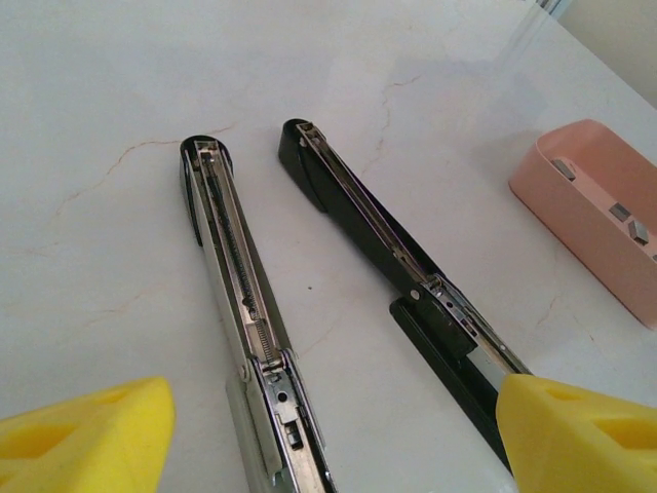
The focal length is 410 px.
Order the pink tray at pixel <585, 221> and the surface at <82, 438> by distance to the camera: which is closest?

surface at <82, 438>

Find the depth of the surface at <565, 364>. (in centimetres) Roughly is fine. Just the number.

26

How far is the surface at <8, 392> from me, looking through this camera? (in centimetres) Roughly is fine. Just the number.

16

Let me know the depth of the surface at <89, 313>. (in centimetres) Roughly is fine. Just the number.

19

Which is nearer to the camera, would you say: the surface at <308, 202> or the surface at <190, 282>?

surface at <190, 282>

